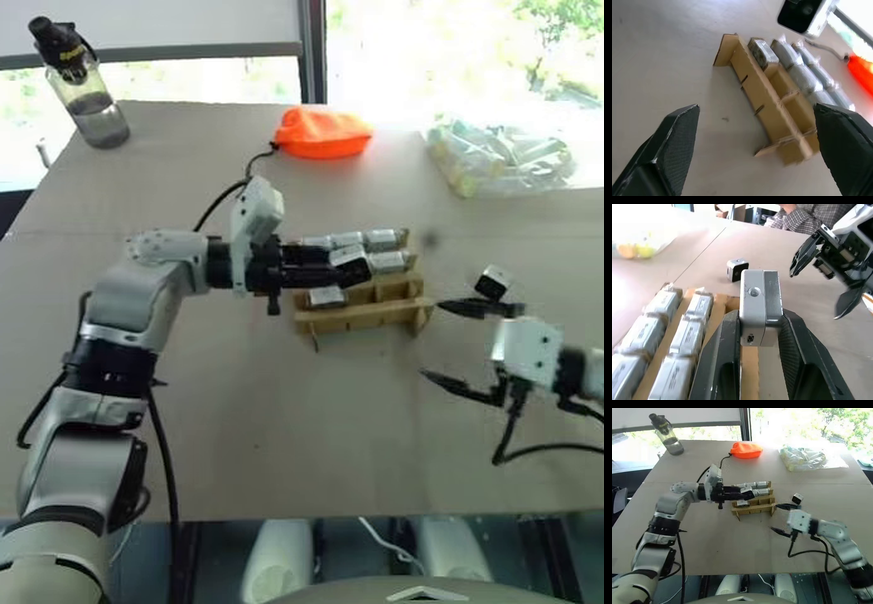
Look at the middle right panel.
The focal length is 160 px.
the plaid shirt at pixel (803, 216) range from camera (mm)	833
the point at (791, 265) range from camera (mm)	195
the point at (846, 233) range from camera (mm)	195
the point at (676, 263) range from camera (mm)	355
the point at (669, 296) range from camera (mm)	203
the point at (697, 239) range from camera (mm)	462
